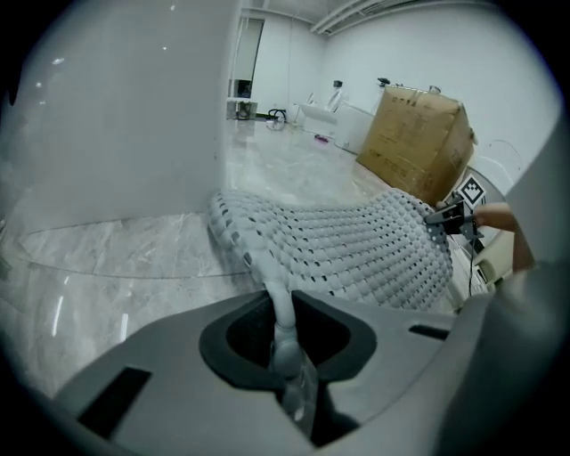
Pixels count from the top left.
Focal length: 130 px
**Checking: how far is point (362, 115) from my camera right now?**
97.1 centimeters

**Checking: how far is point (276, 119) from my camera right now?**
261.5 centimeters

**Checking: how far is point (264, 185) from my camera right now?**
38.9 centimeters

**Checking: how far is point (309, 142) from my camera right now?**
107.9 centimeters

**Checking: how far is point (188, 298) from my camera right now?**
14.6 centimeters

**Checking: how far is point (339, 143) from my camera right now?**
128.0 centimeters

